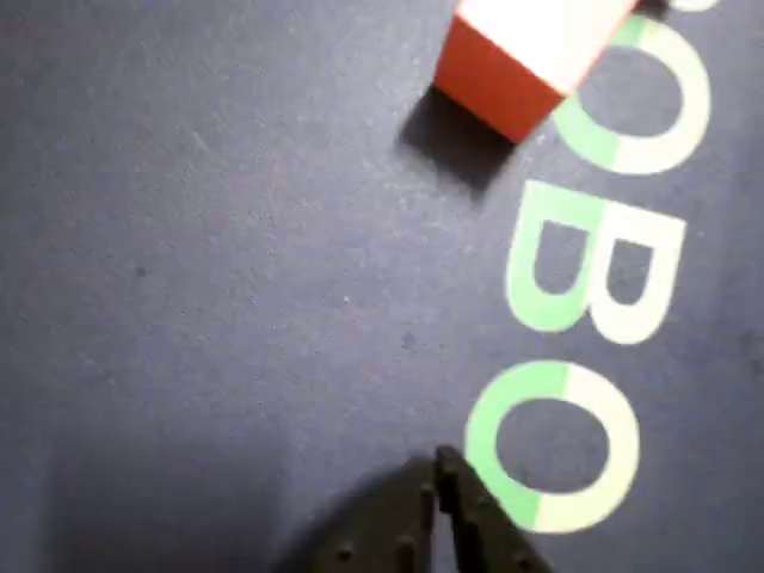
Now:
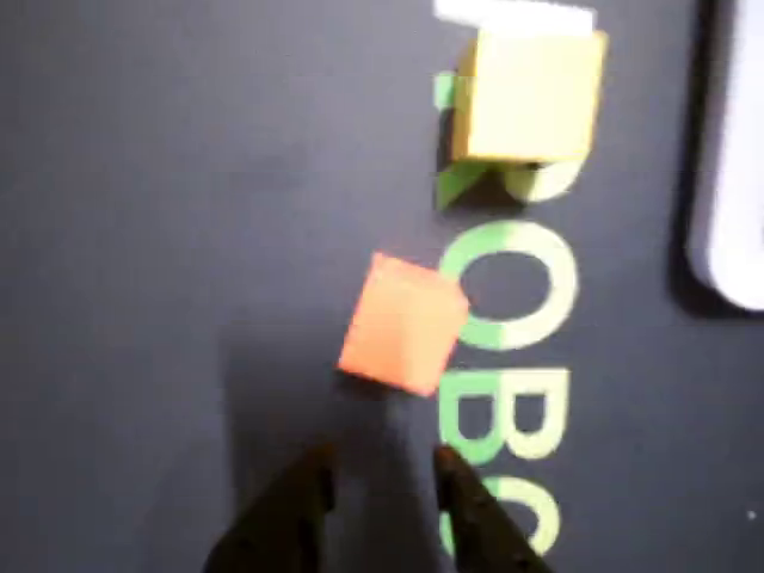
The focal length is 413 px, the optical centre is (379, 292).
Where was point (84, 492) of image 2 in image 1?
out of view
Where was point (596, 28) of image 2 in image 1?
out of view
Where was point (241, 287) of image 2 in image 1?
[300, 111]
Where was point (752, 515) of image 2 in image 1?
out of view
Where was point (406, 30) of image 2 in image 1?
out of view
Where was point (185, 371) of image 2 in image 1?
[170, 209]
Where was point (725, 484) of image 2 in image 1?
out of view
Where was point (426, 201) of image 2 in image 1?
hidden
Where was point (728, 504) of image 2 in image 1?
out of view
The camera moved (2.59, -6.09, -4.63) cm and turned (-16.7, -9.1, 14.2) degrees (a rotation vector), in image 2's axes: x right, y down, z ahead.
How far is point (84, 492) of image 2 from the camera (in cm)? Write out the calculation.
Same point in image 1: out of view, so can't triangulate
Depth ≈ 14.8 cm
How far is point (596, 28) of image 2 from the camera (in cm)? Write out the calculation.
Same point in image 1: out of view, so can't triangulate
Depth ≈ 11.1 cm
